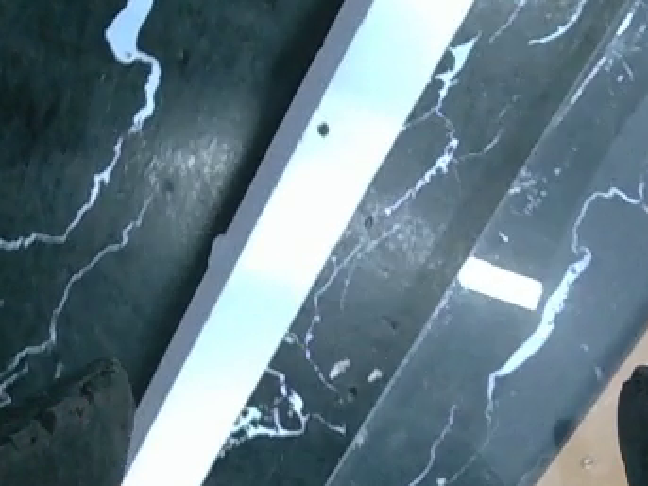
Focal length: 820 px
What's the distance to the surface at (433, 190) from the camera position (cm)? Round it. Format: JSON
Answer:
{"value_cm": 22}
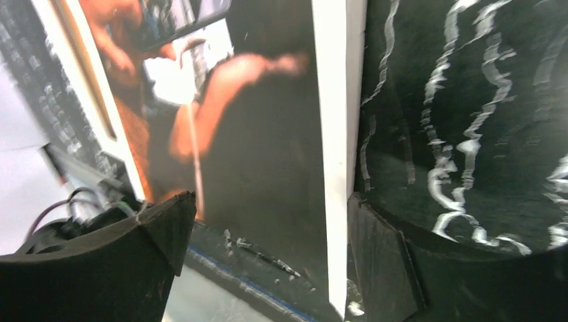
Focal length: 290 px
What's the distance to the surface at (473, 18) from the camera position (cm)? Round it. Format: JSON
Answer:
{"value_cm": 12}
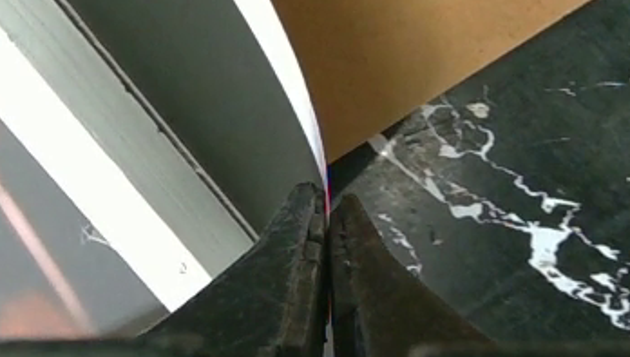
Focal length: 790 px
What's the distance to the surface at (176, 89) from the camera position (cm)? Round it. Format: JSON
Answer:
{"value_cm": 20}
